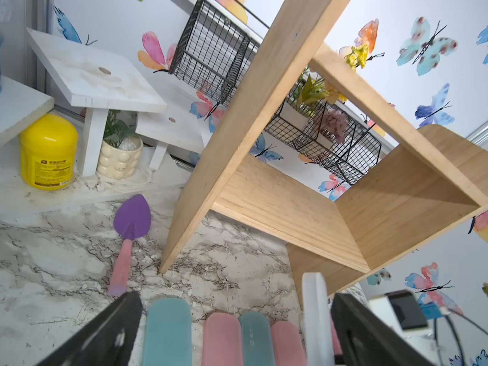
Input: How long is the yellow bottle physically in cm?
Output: ~12.6 cm
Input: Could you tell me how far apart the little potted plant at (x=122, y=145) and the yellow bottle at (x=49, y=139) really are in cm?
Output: ~15.1 cm
